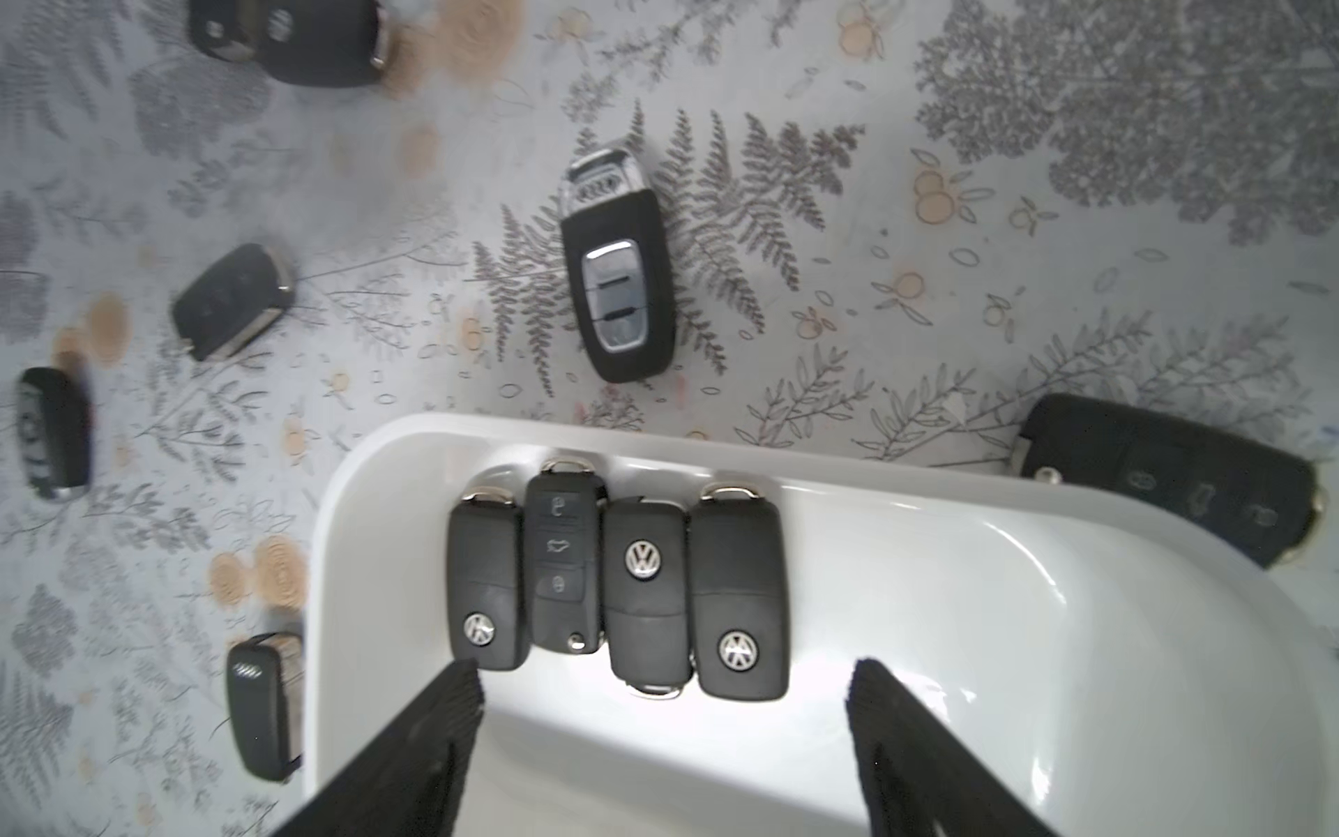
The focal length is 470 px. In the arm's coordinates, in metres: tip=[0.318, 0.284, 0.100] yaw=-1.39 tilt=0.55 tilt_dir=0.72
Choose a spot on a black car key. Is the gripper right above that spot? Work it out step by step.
Black car key: pixel (736, 556)
Going straight down, the gripper lands at: (723, 582)
Offset right in the image ~ 0.004 m
Offset up in the image ~ 0.007 m
Image right, in the arm's axes = (cos(yaw), sin(yaw)) = (cos(-1.39), sin(-1.39)) = (0.180, -0.984)
Image up, in the arm's axes = (-sin(yaw), cos(yaw)) = (0.984, 0.180)
Move = offset right * image right + offset up * image up = 0.004 * (0.180, -0.984) + 0.007 * (0.984, 0.180) = (0.008, -0.003) m
Target = tip + move = (0.318, 0.284) + (0.008, -0.003) = (0.326, 0.281) m
Length of the move = sqrt(0.008**2 + (-0.003)**2) = 0.009 m
Lined up (within 0.02 m)? 0.009 < 0.02, so yes
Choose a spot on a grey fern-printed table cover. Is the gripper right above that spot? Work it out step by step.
Grey fern-printed table cover: pixel (983, 204)
Going straight down, the gripper lands at: (723, 582)
Offset right in the image ~ 0.080 m
Offset up in the image ~ 0.115 m
Image right, in the arm's axes = (cos(yaw), sin(yaw)) = (cos(-1.39), sin(-1.39)) = (0.180, -0.984)
Image up, in the arm's axes = (-sin(yaw), cos(yaw)) = (0.984, 0.180)
Move = offset right * image right + offset up * image up = 0.080 * (0.180, -0.984) + 0.115 * (0.984, 0.180) = (0.128, -0.058) m
Target = tip + move = (0.318, 0.284) + (0.128, -0.058) = (0.446, 0.226) m
Length of the move = sqrt(0.128**2 + (-0.058)**2) = 0.141 m
Lined up (within 0.02 m)? 0.141 >= 0.02, so no
